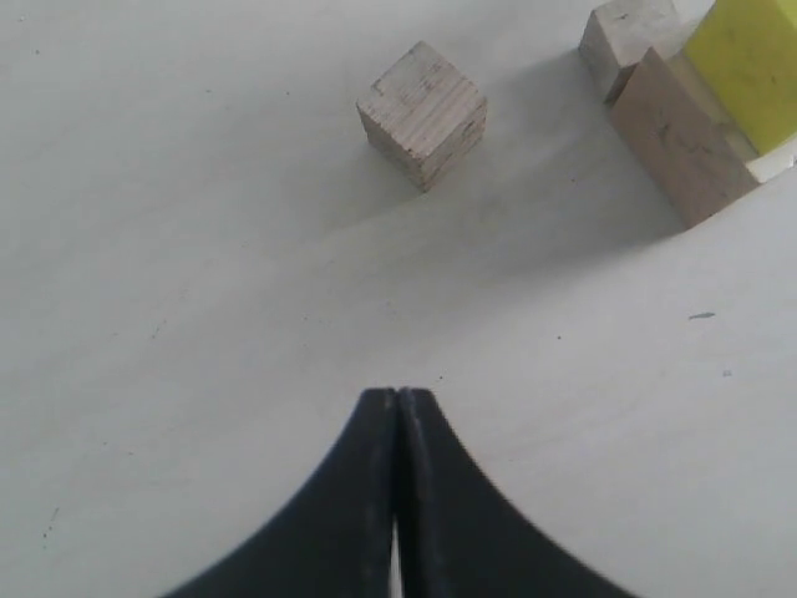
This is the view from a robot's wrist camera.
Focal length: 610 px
### If the smallest tan cube at (421, 112) were shoved sideways into the large pale wood cube at (624, 28), which side of the smallest tan cube at (421, 112) would take the hit, left or right, as the camera sees it?
Options: left | right
right

### Would a gripper nudging the bright yellow cube at (742, 46) straight to the image's vertical midline push it left or right?
Options: left | right
left

### After a horizontal mirror of the image, is the bright yellow cube at (742, 46) found to the left or right of the smallest tan cube at (421, 112)?
Options: left | right
left

